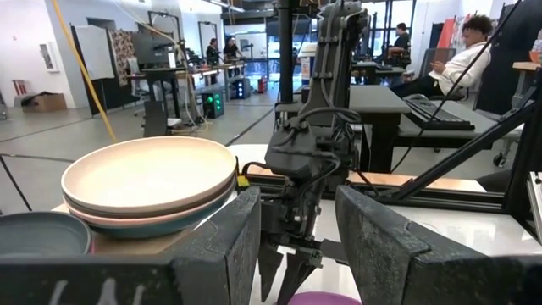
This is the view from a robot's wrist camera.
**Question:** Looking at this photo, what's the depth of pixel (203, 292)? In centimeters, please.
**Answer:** About 4.7 cm

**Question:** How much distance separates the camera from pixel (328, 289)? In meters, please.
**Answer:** About 0.397 m

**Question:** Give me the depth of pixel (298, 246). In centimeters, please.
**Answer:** About 36.8 cm

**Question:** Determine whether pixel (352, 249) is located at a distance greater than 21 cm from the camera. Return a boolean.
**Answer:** False

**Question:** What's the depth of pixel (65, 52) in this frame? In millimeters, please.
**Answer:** About 4867 mm

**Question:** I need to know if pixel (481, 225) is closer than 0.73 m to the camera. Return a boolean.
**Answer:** True

